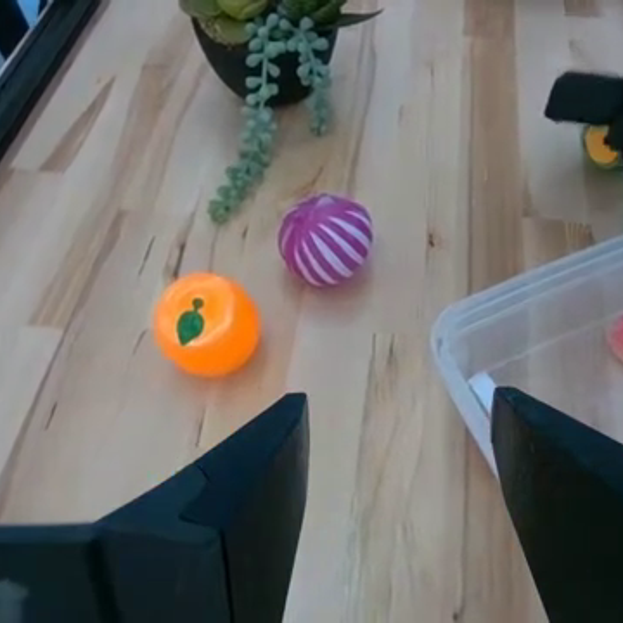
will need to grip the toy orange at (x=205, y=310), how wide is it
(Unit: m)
0.052

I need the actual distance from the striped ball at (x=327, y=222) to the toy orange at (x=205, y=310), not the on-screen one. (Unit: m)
0.082

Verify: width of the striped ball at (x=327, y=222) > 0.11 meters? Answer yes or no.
no

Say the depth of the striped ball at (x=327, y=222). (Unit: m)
0.304

